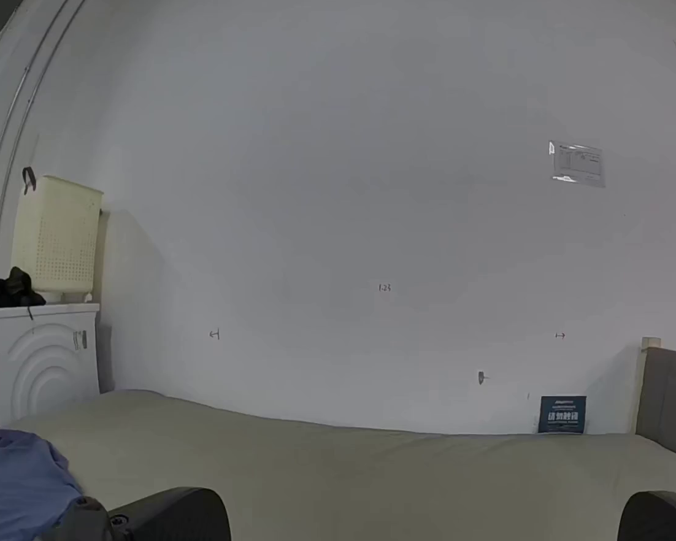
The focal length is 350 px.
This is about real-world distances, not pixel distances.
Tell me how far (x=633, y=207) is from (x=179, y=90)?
201.9 centimetres

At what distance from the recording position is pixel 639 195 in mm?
954

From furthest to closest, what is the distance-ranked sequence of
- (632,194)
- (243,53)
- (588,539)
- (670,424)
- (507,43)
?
(243,53) > (507,43) > (632,194) > (670,424) > (588,539)

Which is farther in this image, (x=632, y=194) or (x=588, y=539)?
(x=632, y=194)

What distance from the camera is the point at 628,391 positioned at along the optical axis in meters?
0.89

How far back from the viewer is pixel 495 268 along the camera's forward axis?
1.06 m

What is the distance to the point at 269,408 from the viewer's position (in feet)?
3.94

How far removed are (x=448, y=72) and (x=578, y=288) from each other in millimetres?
947

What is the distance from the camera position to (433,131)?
116.4 cm

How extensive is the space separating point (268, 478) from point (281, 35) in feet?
5.45

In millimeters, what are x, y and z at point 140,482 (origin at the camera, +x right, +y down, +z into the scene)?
(-466, 424, 604)

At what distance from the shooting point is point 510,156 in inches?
42.94

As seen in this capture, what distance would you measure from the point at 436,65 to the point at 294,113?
570mm

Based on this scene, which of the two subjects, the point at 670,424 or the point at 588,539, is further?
the point at 670,424

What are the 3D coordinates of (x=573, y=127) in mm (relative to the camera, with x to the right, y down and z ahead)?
(838, -584, 1043)

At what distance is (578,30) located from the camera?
107.3 cm

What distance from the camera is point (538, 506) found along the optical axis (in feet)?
1.63

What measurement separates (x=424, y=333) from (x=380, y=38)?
47.17 inches

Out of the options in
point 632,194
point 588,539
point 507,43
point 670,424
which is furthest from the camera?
point 507,43

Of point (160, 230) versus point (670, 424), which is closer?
point (670, 424)

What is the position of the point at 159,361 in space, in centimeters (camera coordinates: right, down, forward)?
(-77.3, 34.6, 134.8)

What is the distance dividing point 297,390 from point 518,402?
0.77 meters

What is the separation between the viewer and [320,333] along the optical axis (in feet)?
3.88
